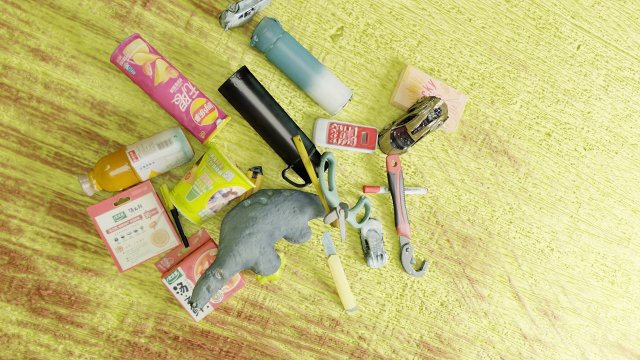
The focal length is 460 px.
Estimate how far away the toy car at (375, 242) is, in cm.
93.8
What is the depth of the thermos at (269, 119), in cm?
85.0
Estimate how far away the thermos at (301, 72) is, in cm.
86.9
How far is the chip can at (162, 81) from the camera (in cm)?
80.1
